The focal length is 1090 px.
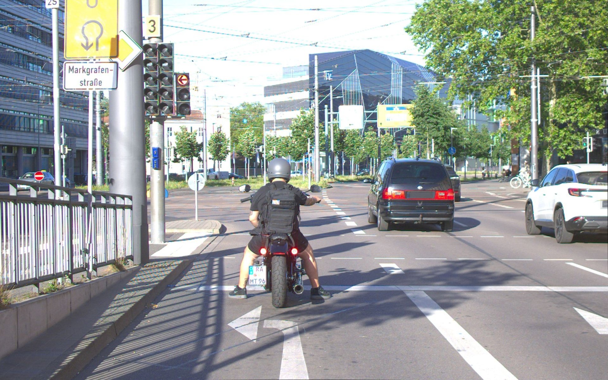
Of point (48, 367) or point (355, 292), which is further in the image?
point (355, 292)

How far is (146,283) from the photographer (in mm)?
12476

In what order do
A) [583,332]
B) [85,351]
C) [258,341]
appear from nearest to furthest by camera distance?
[85,351]
[258,341]
[583,332]

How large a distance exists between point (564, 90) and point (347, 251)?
185 feet

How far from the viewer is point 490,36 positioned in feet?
224

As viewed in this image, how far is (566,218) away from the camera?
22162mm

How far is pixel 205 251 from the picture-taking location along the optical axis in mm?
18323

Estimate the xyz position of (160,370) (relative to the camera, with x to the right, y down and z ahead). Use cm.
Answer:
(-105, 137, 809)

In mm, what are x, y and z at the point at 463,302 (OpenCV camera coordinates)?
(1818, 1296, 12188)

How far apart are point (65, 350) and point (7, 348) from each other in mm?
581

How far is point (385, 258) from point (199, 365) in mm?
9809

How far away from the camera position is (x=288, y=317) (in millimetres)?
10935

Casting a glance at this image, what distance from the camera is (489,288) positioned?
44.6 feet

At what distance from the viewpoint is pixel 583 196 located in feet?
68.6

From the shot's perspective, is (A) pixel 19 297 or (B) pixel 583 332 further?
(B) pixel 583 332

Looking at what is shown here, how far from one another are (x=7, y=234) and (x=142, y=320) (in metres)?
2.67

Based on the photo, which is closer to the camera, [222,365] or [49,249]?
[222,365]

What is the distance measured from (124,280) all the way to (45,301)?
3.76 m

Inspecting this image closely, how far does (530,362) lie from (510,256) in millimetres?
9921

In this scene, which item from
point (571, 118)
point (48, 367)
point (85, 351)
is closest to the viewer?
point (48, 367)

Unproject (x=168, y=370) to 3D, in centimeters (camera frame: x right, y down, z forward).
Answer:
(-98, 135, 800)

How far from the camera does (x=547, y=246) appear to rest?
2053 cm

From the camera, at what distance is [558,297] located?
12735 millimetres
